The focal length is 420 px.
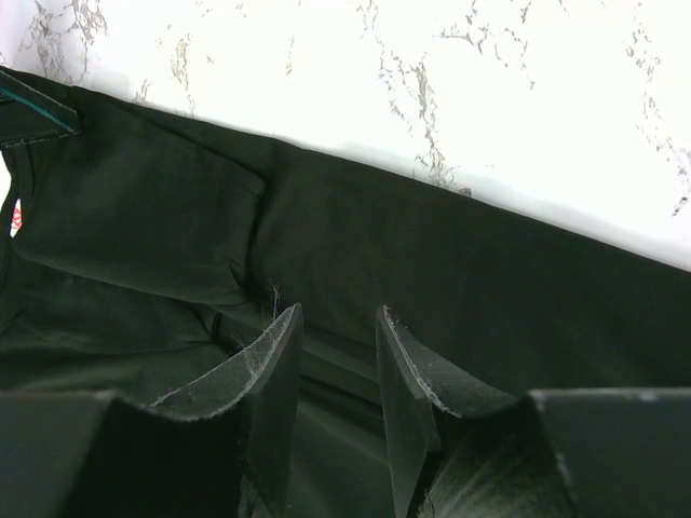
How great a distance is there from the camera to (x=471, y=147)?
210mm

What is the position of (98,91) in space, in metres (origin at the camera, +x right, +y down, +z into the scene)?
(-0.161, -0.111, 0.275)

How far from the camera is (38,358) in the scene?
0.300m

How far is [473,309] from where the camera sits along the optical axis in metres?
0.212

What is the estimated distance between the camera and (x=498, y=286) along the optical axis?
0.679 feet

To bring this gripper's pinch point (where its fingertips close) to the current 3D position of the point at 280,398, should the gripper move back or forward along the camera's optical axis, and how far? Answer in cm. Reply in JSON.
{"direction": "back", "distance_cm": 4.9}

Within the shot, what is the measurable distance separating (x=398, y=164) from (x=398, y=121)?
0.87 inches

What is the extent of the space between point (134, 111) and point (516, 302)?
251 mm

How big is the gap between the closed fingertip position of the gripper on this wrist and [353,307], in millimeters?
82

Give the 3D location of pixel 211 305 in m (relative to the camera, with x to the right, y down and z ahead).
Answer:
(-0.078, 0.027, 0.250)

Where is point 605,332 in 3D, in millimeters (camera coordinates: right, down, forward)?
(122, 34, 195)

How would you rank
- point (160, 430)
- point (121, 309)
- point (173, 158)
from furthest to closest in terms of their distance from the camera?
point (121, 309) > point (173, 158) > point (160, 430)

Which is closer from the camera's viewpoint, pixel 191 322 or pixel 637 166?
pixel 637 166

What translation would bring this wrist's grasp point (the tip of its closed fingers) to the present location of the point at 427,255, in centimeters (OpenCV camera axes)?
(4.5, -2.3, 6.7)

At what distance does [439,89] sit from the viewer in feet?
0.695

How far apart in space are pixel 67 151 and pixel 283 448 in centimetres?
26.2

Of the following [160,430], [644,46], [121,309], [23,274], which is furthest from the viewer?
[23,274]

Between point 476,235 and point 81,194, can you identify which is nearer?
point 476,235

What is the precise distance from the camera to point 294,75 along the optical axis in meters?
0.234

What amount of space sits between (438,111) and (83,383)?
289mm

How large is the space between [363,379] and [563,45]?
0.193 metres

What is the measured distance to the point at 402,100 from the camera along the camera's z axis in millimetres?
218

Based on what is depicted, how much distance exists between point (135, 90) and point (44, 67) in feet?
0.258

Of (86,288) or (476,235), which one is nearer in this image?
(476,235)

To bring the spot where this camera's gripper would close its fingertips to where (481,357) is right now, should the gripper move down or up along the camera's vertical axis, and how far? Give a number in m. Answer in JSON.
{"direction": "down", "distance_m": 0.029}

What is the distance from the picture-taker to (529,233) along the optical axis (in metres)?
0.200

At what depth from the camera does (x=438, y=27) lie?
209 millimetres
